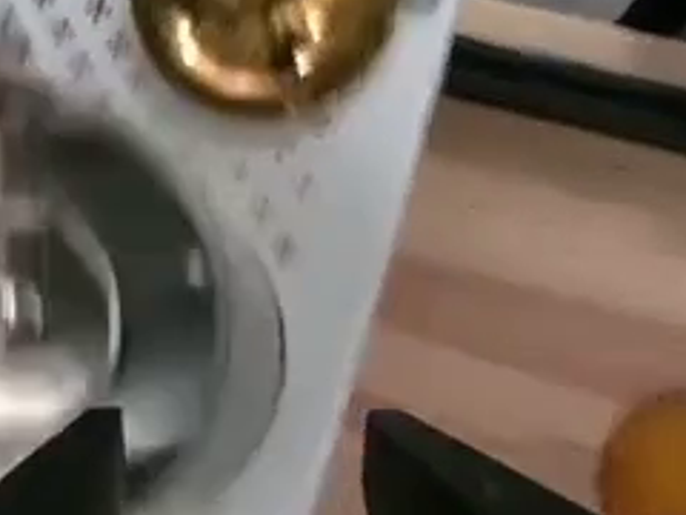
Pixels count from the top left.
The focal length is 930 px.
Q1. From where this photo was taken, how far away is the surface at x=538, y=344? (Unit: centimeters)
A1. About 38.0cm from the camera.

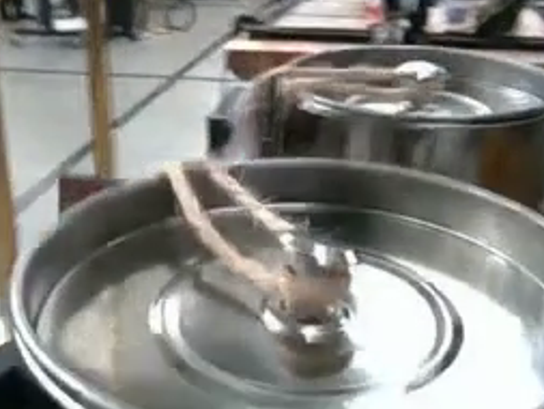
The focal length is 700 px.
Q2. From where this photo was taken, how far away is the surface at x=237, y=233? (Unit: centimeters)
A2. About 10.8cm from the camera.

